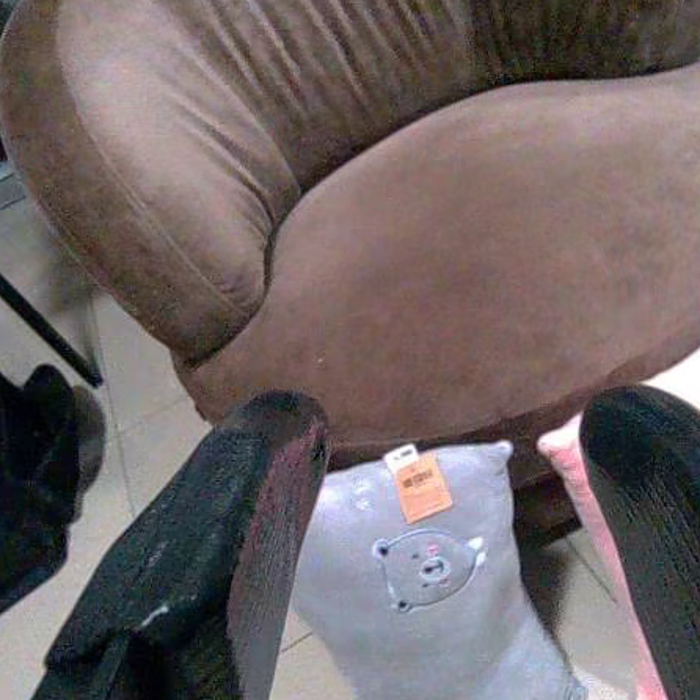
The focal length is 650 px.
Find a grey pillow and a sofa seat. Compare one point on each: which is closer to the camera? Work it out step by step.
Grey pillow: at (432, 614), depth ≈ 58.0 cm
Sofa seat: at (526, 267), depth ≈ 63.8 cm
Comparison: 58.0 < 63.8
Answer: grey pillow
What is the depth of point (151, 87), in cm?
70.9
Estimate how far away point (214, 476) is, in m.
0.072
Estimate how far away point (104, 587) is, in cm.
6.1
